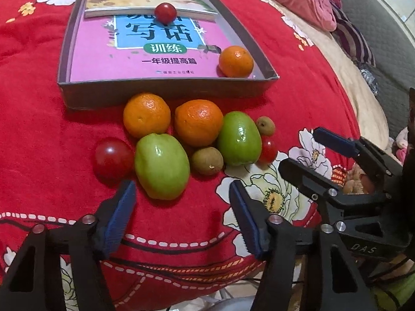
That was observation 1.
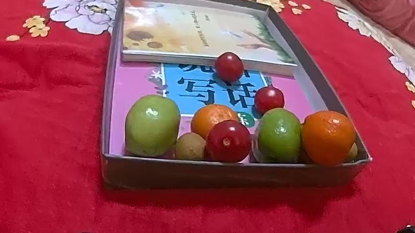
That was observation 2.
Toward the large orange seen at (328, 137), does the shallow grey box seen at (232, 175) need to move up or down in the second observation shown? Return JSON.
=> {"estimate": "up"}
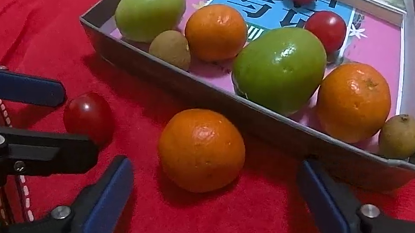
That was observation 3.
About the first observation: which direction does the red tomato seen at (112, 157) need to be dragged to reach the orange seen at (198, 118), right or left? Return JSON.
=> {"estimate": "right"}
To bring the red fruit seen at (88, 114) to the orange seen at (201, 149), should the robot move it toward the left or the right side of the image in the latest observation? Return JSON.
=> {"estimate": "right"}
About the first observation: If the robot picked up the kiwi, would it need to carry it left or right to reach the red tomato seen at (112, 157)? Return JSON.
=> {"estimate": "left"}
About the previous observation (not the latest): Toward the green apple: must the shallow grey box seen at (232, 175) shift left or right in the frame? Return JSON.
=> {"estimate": "left"}
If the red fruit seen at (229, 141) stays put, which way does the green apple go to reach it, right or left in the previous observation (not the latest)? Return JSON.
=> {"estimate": "right"}
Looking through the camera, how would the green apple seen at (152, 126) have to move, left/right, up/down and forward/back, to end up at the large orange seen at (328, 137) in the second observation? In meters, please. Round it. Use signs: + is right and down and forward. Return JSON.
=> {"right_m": 0.12, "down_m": 0.01, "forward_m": 0.00}
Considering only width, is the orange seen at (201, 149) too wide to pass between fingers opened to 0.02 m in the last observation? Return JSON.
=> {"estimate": true}
